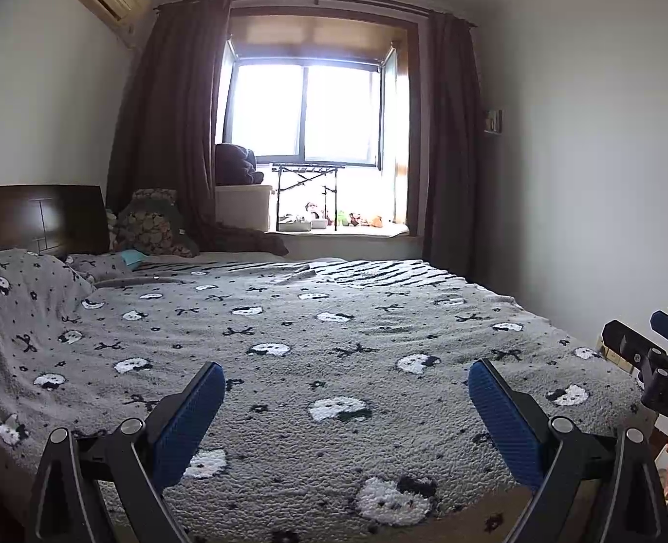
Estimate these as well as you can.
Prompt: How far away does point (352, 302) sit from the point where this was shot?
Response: The z-distance from the camera to point (352, 302) is 94 centimetres.

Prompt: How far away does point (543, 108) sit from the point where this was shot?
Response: The z-distance from the camera to point (543, 108) is 126 centimetres.

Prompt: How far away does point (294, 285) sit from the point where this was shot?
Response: The z-distance from the camera to point (294, 285) is 111 centimetres.

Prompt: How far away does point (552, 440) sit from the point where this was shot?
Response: The z-distance from the camera to point (552, 440) is 6 centimetres.

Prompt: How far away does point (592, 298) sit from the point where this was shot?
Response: The z-distance from the camera to point (592, 298) is 106 centimetres.

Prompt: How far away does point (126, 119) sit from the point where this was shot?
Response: The z-distance from the camera to point (126, 119) is 148 centimetres.

